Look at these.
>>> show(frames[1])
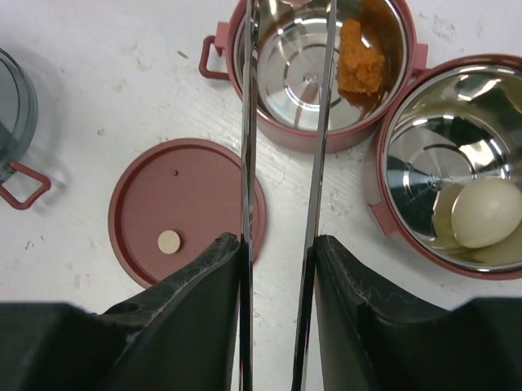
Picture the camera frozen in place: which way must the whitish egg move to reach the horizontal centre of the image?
Left

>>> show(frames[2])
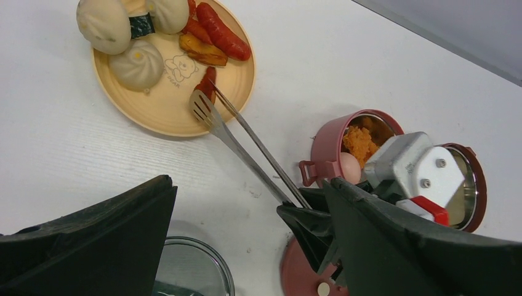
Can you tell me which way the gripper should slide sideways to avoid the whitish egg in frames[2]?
Left

